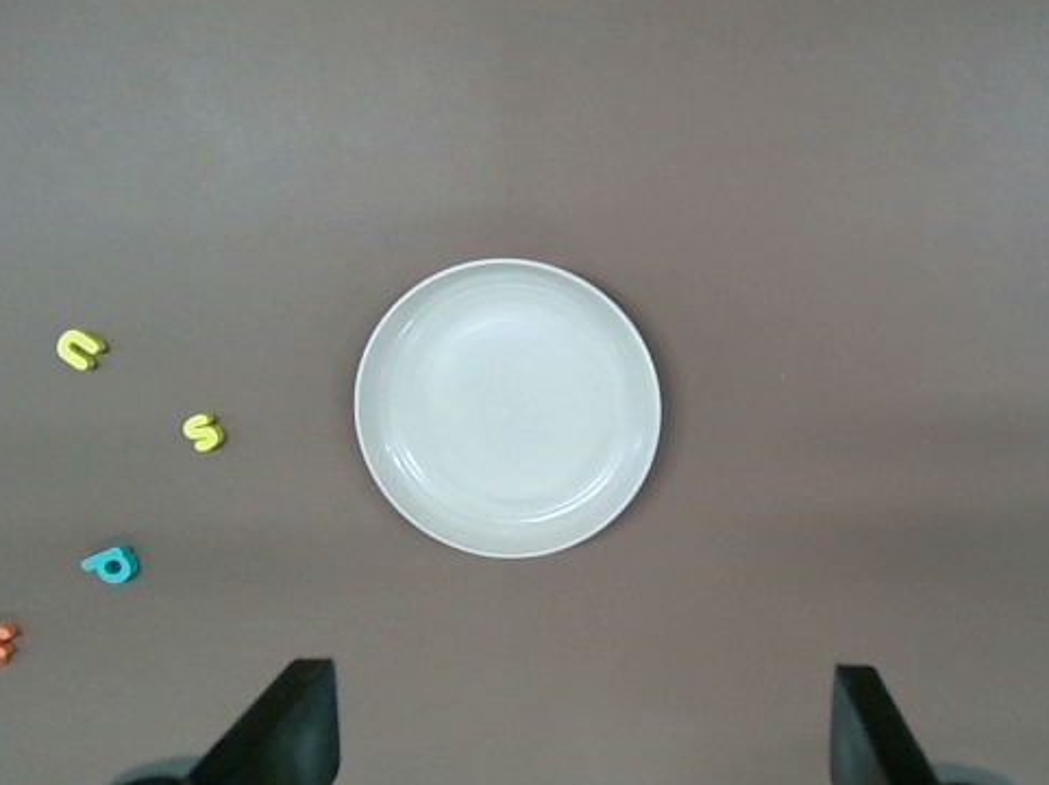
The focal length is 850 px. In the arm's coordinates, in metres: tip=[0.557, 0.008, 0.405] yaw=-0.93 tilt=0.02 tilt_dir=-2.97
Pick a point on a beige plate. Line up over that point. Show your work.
Beige plate: pixel (510, 407)
Going straight down, the gripper lands at: (631, 387)
Gap right in the image ≈ -0.082 m
Gap up in the image ≈ -0.014 m
Image right, in the arm's axes = (cos(yaw), sin(yaw)) = (cos(-0.93), sin(-0.93)) = (0.598, -0.802)
Image up, in the arm's axes = (-sin(yaw), cos(yaw)) = (0.802, 0.598)
Move = gap right × image right + gap up × image up = -0.082 × (0.598, -0.802) + (-0.014) × (0.802, 0.598) = (-0.060, 0.057) m
Goal = tip + move = (0.557, 0.008) + (-0.060, 0.057) = (0.497, 0.065) m
Length of the move = √((-0.060)² + 0.057²) = 0.083 m
Lined up already (within 0.02 m)? 0.083 ≥ 0.02, so no
